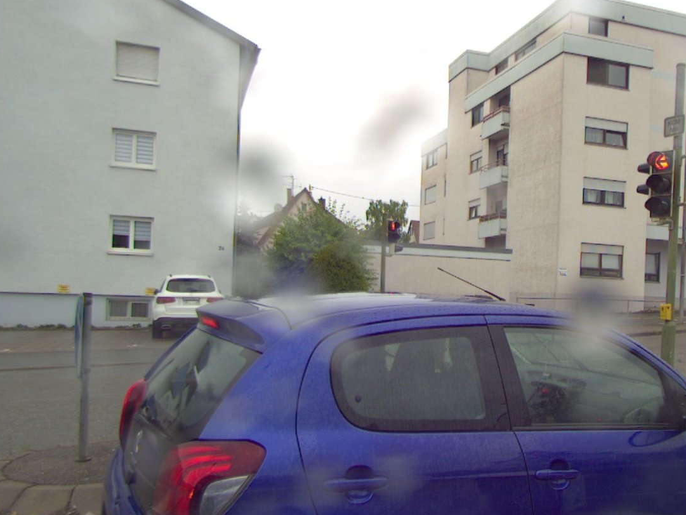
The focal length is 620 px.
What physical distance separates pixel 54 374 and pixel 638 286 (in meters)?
25.3

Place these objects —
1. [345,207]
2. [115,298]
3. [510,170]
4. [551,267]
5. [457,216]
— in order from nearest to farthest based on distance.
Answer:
[345,207]
[115,298]
[551,267]
[510,170]
[457,216]

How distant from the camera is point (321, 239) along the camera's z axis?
18.0 m

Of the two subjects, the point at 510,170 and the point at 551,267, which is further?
the point at 510,170

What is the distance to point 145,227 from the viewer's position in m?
20.9

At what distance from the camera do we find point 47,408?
19689mm

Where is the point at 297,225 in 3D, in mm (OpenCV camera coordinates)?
(-1277, -910, 18678)

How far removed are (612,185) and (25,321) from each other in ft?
82.4

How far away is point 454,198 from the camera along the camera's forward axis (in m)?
40.0

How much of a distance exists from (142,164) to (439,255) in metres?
9.84

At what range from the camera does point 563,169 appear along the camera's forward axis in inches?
1129

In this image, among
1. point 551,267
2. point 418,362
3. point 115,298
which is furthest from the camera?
point 551,267

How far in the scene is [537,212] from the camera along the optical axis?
98.6ft

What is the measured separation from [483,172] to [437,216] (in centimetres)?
1273

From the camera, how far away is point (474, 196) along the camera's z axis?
122ft

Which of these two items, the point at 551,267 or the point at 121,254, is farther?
the point at 551,267

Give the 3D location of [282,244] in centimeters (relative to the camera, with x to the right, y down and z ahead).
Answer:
(-175, -36, 1866)

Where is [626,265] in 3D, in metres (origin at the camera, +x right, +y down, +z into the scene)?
(13.90, 0.34, 29.40)

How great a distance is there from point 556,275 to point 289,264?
1560 centimetres

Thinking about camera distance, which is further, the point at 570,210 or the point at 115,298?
the point at 570,210

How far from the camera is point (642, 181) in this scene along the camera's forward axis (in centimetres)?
763

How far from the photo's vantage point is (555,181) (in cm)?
2869

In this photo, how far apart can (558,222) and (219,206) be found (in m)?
15.9
